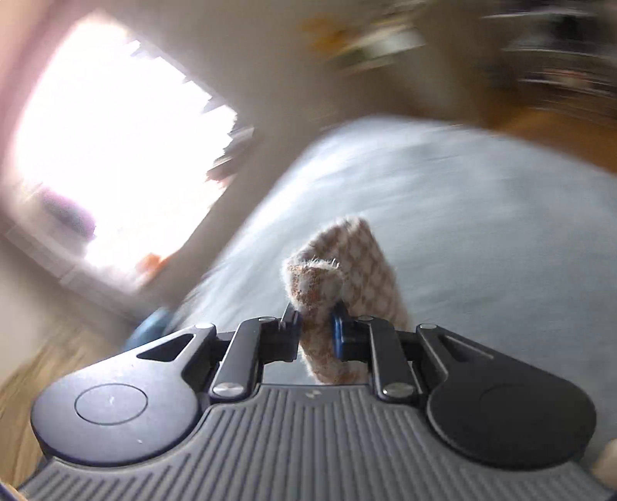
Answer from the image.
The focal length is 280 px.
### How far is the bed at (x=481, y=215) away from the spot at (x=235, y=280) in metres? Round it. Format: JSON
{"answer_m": 0.8}

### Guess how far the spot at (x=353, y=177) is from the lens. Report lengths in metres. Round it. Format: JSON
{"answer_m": 0.7}

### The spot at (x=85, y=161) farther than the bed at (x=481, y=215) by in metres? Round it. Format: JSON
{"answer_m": 1.7}

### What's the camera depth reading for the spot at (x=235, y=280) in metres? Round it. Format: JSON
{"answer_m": 0.9}

